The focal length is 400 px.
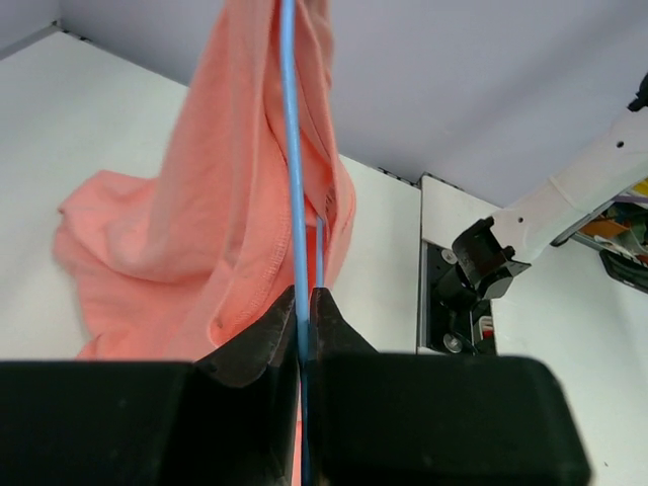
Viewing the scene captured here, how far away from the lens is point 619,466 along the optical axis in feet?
1.738

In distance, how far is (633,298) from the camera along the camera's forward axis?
2.644 feet

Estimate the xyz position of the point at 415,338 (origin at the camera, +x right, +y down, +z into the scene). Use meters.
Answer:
(0.131, 0.122, 0.539)

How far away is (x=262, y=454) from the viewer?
64mm

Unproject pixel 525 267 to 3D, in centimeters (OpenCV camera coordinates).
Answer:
(25.3, 2.3, 48.3)

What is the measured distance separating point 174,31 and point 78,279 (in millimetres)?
495

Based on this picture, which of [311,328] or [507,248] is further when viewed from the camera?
[507,248]

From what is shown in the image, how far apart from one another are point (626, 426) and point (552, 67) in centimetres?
55.8

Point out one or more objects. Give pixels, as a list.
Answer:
- t-shirt [218, 203]

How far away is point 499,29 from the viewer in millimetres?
594

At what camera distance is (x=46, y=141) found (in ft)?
1.703

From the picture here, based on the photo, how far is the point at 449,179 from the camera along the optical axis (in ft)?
2.627

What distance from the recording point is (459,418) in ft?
0.100

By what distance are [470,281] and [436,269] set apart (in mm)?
110

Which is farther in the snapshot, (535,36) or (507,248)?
(535,36)

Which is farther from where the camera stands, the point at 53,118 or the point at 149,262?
the point at 53,118

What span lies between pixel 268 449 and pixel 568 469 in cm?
4.6

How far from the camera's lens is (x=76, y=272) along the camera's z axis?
42.1 cm
